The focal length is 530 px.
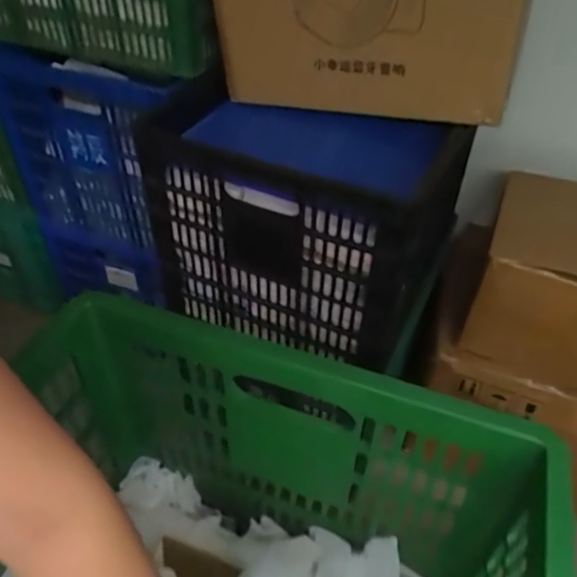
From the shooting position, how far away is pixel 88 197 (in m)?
1.17

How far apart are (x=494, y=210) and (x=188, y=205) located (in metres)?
0.76

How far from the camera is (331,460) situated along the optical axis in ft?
1.83

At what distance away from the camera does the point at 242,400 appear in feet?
1.80

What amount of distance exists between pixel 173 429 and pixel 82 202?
2.405 ft

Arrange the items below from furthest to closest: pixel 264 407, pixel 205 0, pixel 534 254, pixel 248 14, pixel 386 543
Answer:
1. pixel 534 254
2. pixel 248 14
3. pixel 205 0
4. pixel 386 543
5. pixel 264 407

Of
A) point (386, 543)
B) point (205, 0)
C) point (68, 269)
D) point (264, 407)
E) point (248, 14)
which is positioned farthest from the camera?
point (68, 269)

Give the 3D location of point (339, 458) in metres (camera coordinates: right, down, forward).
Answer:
(0.053, 0.175, 0.549)

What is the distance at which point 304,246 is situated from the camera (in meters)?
0.80

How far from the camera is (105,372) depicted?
613 mm

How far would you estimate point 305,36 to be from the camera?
84.9 centimetres

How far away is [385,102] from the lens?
0.88m

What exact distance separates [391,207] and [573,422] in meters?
0.61

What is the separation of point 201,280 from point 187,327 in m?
0.46

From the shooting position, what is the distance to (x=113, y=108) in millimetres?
996

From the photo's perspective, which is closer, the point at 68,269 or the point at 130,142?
the point at 130,142

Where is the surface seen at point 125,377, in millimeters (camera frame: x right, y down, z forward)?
(-185, 101, 606)

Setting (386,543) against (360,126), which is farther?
(360,126)

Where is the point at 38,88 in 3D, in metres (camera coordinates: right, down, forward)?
(-0.493, -0.394, 1.051)

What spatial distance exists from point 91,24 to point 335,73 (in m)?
0.46

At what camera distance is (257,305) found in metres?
0.93

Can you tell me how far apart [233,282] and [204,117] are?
310 millimetres

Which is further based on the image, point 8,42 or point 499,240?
point 499,240
